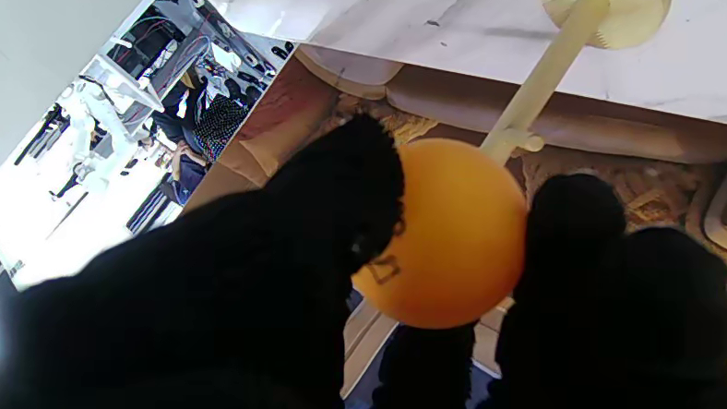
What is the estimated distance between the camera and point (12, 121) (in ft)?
3.113

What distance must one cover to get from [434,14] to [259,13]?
344 mm

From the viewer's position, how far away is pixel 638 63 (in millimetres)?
403

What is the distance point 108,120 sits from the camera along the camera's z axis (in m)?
2.665

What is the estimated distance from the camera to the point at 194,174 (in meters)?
4.366

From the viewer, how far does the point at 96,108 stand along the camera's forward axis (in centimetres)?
263.6

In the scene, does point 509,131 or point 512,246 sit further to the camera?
point 509,131

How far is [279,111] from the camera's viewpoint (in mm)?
926

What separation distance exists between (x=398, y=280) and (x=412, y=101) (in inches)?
27.08

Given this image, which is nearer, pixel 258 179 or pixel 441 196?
pixel 441 196

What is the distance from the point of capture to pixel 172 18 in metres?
3.215

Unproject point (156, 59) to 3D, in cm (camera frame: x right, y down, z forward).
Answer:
(-129.4, -89.4, 322.1)

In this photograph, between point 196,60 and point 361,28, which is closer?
point 361,28

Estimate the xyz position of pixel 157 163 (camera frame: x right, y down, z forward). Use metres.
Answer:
(-1.754, -0.336, 4.312)

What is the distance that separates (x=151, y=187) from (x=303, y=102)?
380.0cm

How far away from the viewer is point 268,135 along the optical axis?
0.914 meters

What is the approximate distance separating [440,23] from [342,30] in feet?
0.581

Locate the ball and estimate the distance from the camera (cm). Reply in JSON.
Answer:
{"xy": [448, 234], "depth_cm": 10.4}
